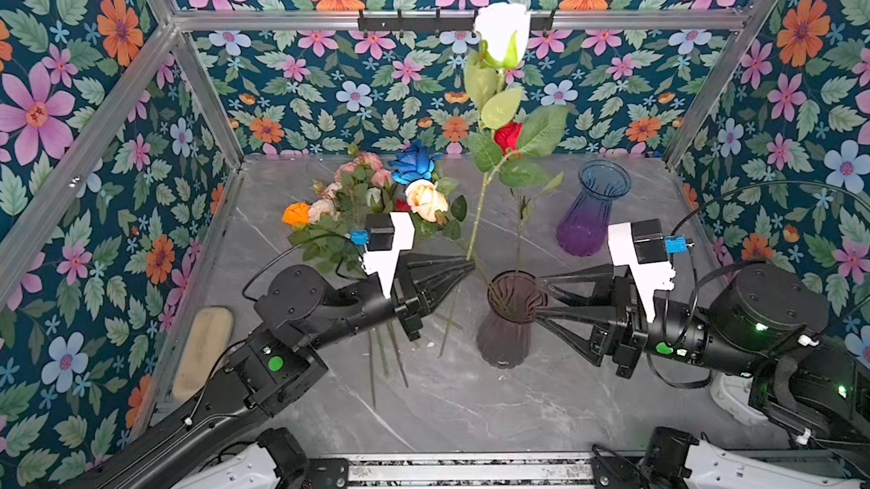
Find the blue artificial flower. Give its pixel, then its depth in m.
(416, 163), 0.611 m
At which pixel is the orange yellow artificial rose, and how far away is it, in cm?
(297, 214), 105.0 cm
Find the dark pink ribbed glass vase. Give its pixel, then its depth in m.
(516, 296), 0.778 m
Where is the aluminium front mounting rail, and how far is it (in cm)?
(454, 471), 78.1 cm
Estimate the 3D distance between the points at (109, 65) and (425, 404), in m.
0.824
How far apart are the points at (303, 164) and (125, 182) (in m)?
0.440
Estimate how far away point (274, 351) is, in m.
0.494
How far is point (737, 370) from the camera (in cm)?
42.4
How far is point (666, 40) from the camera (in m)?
1.002
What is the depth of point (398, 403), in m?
0.838
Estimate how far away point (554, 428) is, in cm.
80.9
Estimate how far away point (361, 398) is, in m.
0.841
